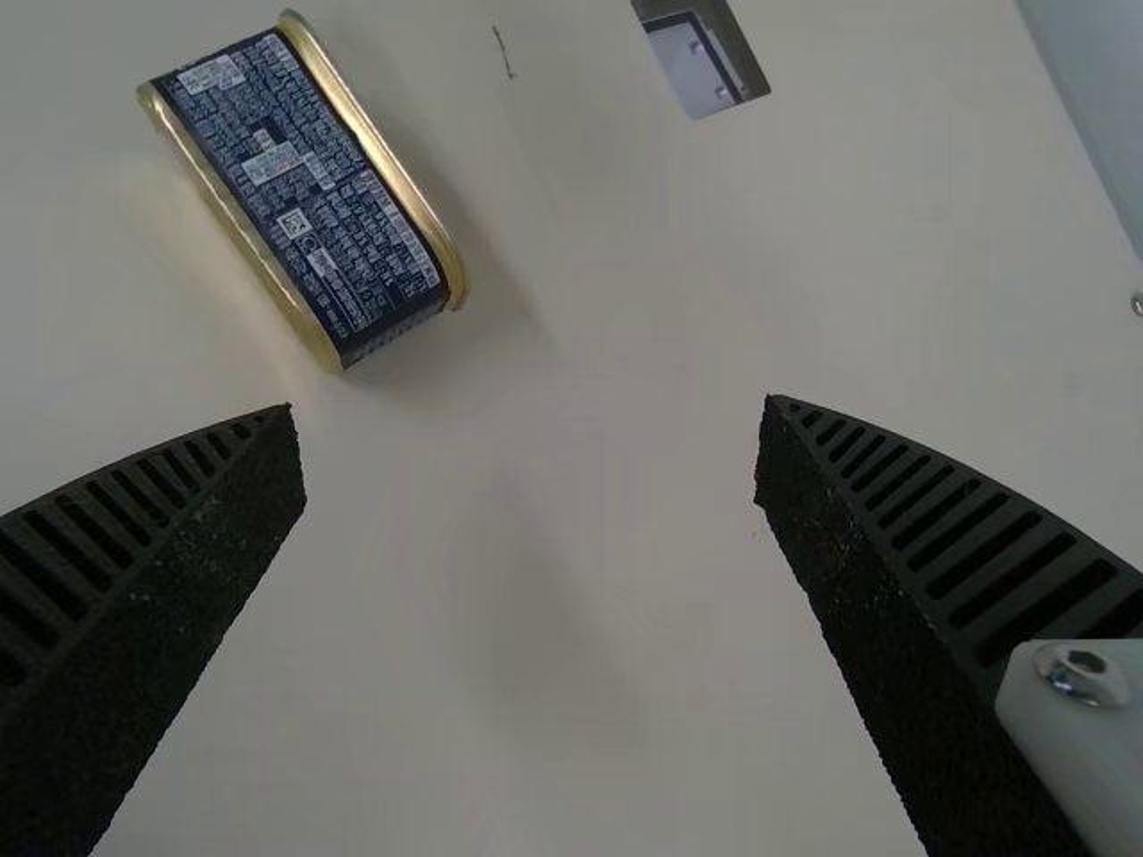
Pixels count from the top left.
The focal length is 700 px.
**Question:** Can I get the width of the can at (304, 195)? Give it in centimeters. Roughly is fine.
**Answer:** Maybe 5 centimeters.

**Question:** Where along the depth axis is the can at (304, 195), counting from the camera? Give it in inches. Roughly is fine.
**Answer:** I'd estimate 8 inches.

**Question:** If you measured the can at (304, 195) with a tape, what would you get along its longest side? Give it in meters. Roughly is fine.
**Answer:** Best guess, 0.09 meters.

